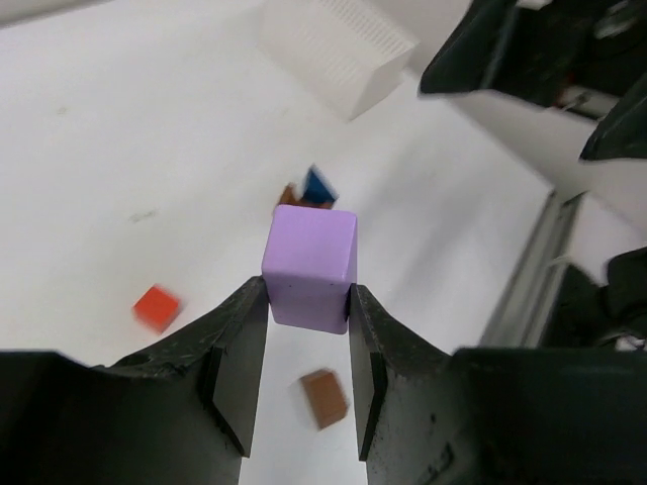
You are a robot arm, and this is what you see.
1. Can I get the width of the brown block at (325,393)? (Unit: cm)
~3.3 cm
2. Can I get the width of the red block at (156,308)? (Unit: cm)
~3.4 cm
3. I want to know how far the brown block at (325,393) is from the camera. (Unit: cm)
~37.6 cm
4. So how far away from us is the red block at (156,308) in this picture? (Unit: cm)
~35.3 cm
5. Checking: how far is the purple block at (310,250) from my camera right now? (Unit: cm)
~14.1 cm
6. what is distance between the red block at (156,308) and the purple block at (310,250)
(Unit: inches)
~10.3 in
